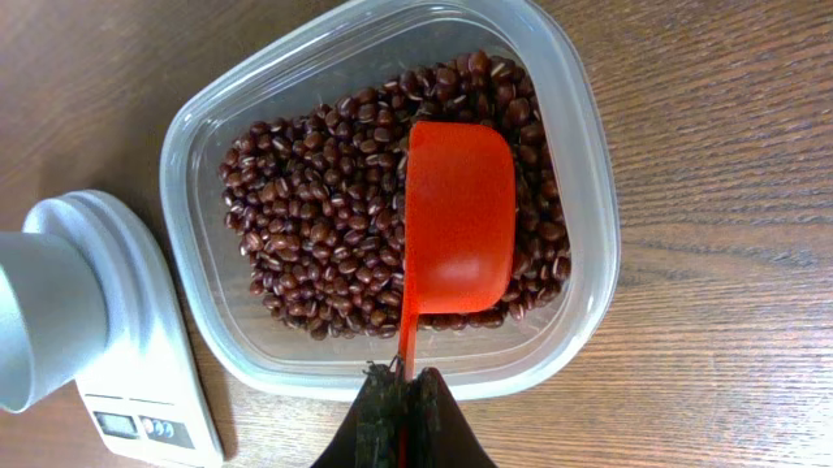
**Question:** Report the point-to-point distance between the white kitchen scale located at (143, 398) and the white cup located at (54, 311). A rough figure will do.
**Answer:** 4 inches

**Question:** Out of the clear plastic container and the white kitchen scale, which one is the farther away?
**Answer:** the white kitchen scale

